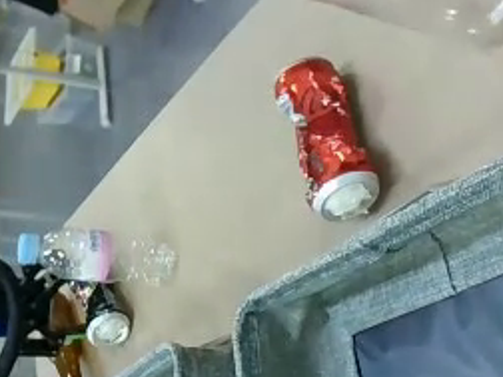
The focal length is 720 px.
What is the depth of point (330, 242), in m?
0.567
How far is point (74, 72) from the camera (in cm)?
310.8
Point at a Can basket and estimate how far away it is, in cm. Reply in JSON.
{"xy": [458, 222], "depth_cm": 39.3}
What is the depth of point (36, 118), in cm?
412.5
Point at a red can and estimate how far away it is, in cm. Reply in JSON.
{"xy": [324, 138], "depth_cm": 52.1}
